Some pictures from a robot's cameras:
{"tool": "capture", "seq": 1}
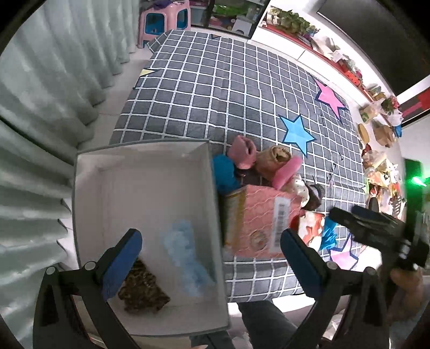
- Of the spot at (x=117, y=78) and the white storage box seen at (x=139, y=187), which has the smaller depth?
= white storage box seen at (x=139, y=187)
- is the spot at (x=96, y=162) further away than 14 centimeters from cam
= yes
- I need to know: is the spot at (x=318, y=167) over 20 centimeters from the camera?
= yes
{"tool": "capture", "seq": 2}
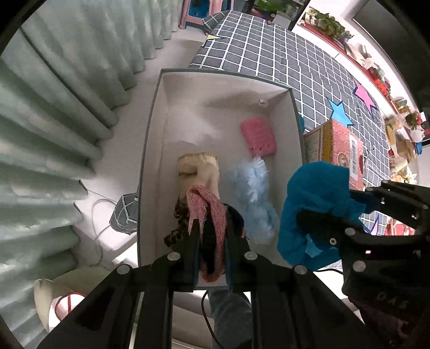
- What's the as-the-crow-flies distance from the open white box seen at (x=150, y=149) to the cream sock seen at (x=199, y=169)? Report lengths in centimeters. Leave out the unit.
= 6.8
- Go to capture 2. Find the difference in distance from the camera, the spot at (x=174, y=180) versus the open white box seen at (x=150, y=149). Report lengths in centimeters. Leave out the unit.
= 7.1
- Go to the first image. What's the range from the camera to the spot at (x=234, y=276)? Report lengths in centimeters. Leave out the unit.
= 28.0
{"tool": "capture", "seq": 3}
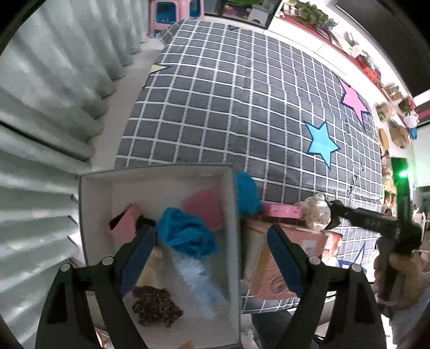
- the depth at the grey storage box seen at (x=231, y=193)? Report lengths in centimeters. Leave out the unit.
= 20.1
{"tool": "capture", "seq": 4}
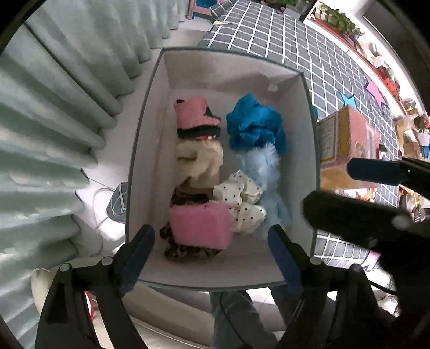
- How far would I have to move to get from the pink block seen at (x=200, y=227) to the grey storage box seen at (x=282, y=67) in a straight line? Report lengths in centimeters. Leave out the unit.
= 23.9
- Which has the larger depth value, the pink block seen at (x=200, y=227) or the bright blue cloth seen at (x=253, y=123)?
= bright blue cloth
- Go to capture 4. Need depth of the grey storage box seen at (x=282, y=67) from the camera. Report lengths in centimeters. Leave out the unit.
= 17.7
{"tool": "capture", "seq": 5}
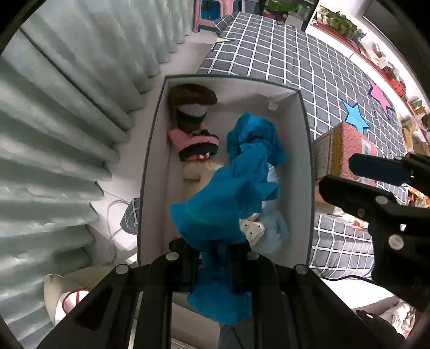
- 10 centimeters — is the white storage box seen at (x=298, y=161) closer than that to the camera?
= no
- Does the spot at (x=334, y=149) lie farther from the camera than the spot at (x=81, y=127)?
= no
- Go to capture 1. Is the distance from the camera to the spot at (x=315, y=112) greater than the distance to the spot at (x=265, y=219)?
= yes
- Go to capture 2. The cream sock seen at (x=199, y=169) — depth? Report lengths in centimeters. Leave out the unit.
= 22.0
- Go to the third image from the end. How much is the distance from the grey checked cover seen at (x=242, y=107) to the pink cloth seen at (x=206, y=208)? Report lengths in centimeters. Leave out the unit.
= 21.3
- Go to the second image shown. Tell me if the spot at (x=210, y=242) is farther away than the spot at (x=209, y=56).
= no
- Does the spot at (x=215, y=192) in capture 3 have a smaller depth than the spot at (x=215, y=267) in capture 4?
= no
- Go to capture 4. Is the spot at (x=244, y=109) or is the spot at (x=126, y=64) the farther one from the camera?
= spot at (x=126, y=64)
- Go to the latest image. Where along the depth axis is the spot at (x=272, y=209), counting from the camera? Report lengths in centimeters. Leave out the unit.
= 22.1
